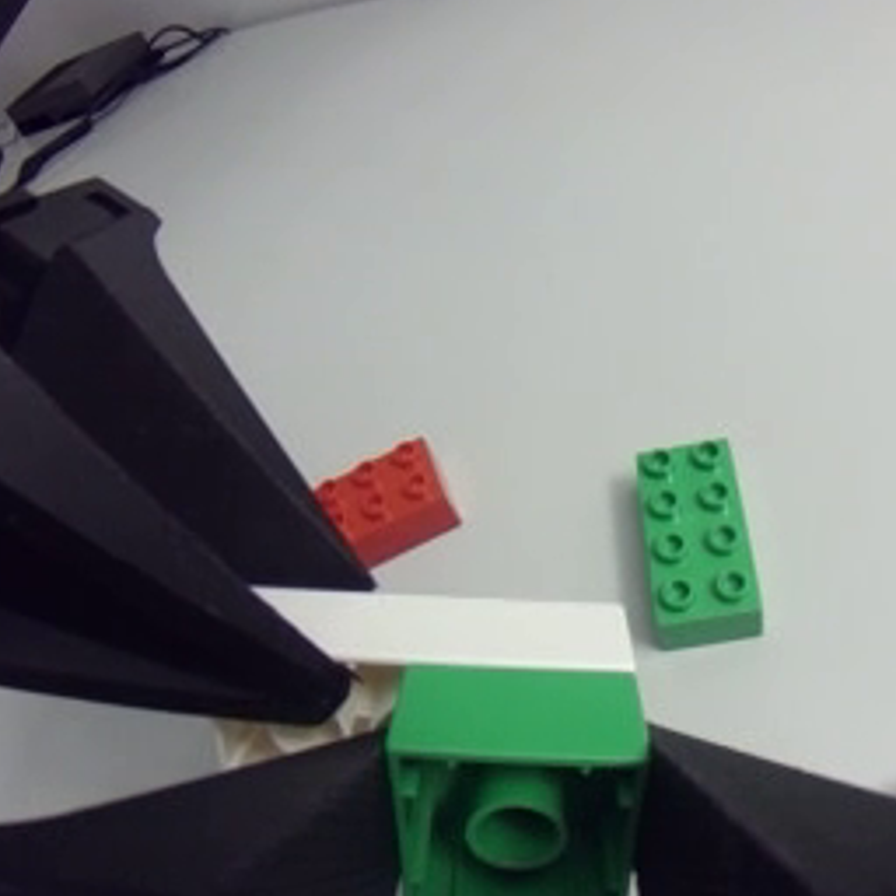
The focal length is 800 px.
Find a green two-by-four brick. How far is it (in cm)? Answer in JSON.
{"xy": [698, 544], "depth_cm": 23.6}
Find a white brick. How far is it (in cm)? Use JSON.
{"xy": [460, 631], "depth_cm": 11.8}
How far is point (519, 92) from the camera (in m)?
0.461
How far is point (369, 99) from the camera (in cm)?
52.0
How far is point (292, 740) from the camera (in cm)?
11.4
